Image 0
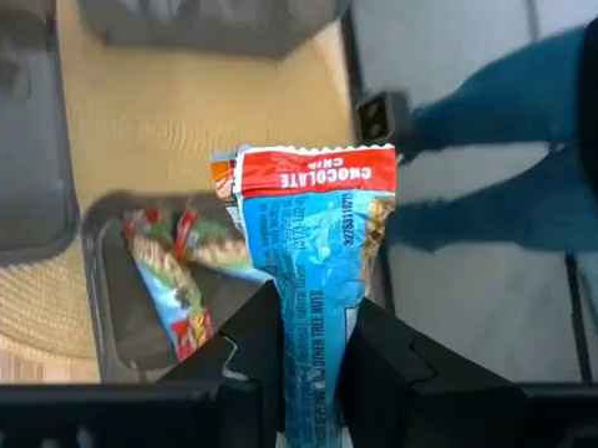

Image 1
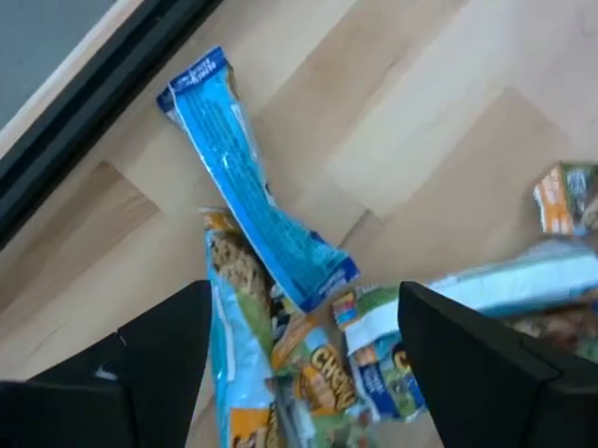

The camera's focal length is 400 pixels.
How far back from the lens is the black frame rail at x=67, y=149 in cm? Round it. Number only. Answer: 19
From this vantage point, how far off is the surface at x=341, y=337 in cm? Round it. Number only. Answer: 20
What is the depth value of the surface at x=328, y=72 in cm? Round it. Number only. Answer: 21
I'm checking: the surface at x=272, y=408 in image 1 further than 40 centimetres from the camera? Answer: no
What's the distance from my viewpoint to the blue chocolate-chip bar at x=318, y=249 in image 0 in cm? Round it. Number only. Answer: 8
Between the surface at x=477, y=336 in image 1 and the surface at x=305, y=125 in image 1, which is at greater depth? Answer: surface at x=305, y=125 in image 1
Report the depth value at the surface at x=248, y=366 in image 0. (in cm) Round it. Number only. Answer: 6
